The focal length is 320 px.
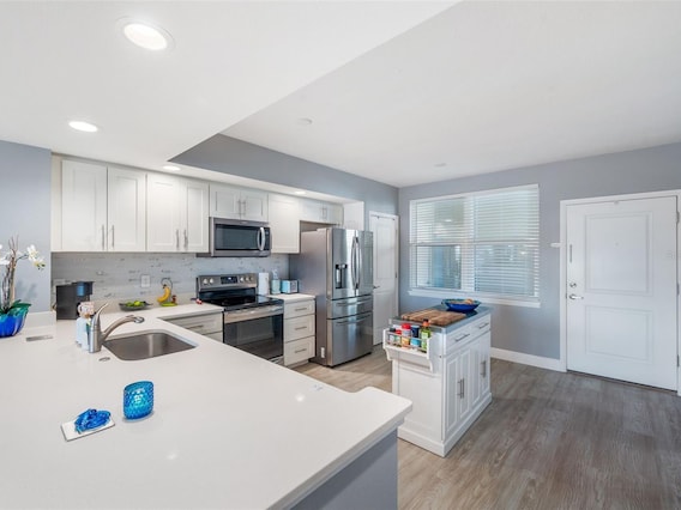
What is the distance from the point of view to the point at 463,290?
187 inches

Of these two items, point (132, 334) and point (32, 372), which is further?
point (132, 334)

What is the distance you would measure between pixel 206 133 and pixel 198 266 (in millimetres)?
1809

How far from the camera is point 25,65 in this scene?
129 cm

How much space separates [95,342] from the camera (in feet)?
5.42

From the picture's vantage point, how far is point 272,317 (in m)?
3.44

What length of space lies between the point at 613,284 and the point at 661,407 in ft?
4.09

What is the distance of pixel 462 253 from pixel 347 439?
4268 mm

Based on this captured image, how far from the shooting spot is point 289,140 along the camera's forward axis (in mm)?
3178

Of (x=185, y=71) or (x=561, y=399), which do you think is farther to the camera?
(x=561, y=399)

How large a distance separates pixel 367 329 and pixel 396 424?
328cm

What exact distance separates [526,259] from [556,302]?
24.3 inches

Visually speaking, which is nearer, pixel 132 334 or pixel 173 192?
pixel 132 334

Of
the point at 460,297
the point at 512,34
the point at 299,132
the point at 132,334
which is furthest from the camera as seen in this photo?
the point at 460,297

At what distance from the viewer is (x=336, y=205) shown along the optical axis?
473 cm

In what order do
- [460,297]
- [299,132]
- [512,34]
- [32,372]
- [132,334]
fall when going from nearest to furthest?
[32,372]
[512,34]
[132,334]
[299,132]
[460,297]

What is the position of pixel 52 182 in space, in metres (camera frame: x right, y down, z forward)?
(-2.23, -0.56, 2.34)

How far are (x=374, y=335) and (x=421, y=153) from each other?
2.69m

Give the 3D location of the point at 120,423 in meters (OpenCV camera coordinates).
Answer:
(-0.70, 0.54, 0.98)

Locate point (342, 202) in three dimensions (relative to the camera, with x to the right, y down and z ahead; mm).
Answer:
(14, -769, 4674)

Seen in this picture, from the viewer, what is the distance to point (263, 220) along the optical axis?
12.1ft

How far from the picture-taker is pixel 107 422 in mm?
966

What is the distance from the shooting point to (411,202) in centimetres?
526
